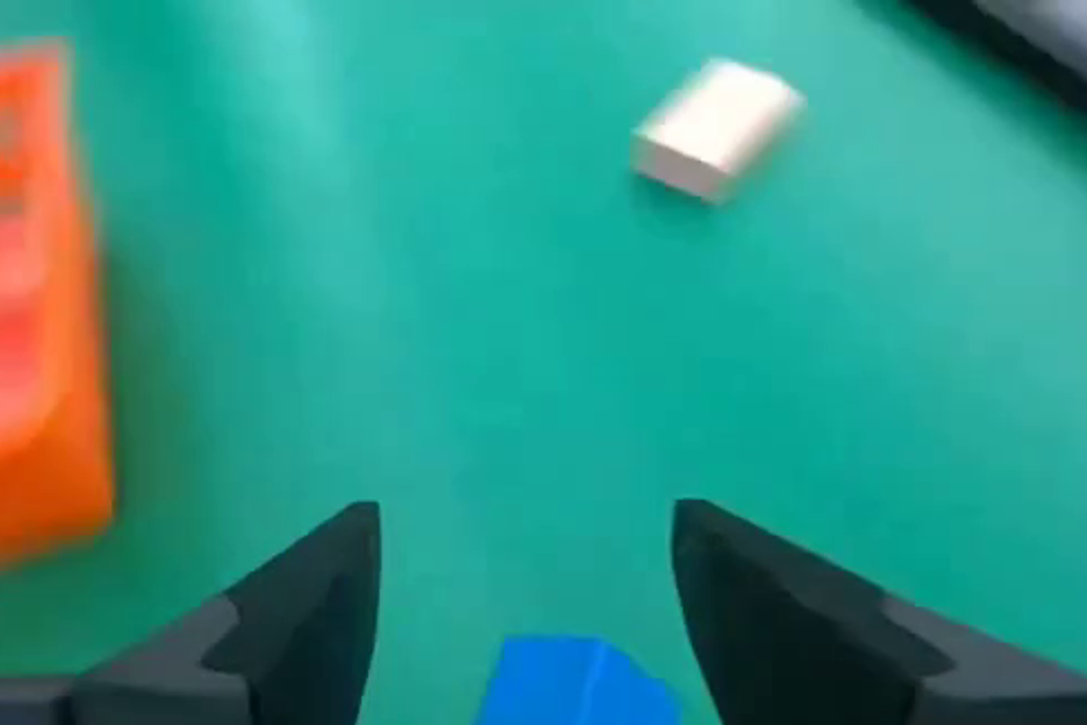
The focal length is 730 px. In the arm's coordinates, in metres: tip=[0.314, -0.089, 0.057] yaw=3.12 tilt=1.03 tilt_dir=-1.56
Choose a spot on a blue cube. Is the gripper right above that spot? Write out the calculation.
Blue cube: pixel (552, 692)
Going straight down, the gripper lands at: (514, 657)
Gap right in the image: about 0.007 m
Gap up in the image: about -0.009 m
Image right, in the arm's axes = (cos(yaw), sin(yaw)) = (cos(3.12), sin(3.12)) = (-1.000, 0.022)
Image up, in the arm's axes = (-sin(yaw), cos(yaw)) = (-0.022, -1.000)
Move = gap right * image right + gap up * image up = 0.007 * (-1.000, 0.022) + (-0.009) * (-0.022, -1.000) = (-0.007, 0.009) m
Goal = tip + move = (0.314, -0.089) + (-0.007, 0.009) = (0.307, -0.080) m
Length of the move = sqrt((-0.007)^2 + 0.009^2) = 0.011 m
Lined up (within 0.02 m)? 0.011 < 0.02, so yes
